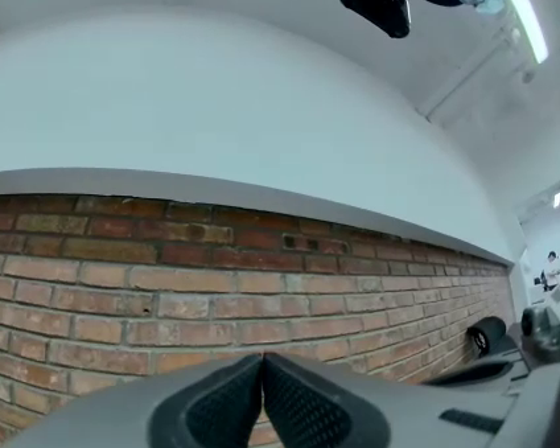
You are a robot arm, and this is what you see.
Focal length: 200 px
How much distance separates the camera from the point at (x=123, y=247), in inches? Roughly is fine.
14 in.
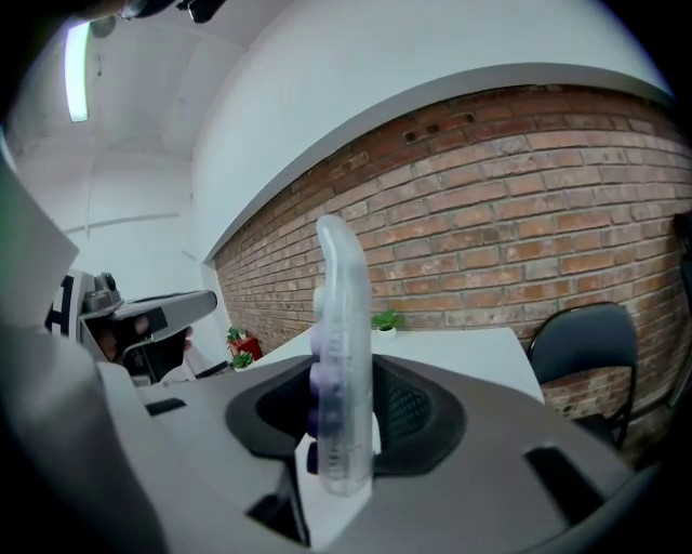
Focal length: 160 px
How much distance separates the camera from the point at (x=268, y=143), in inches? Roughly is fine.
21 in.
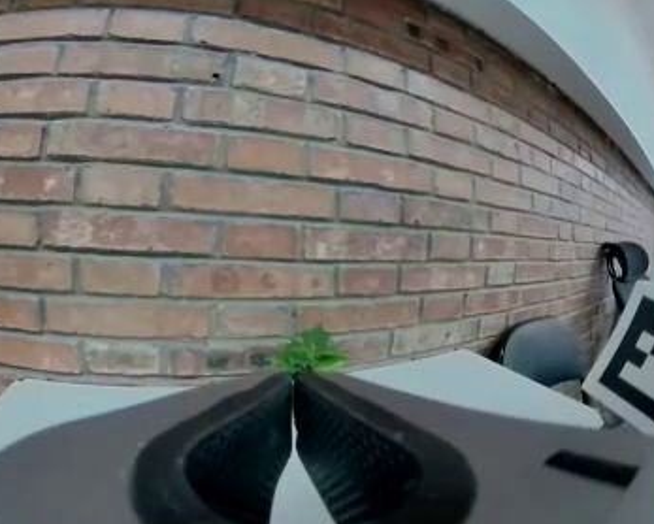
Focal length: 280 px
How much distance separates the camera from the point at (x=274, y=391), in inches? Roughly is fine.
4 in.
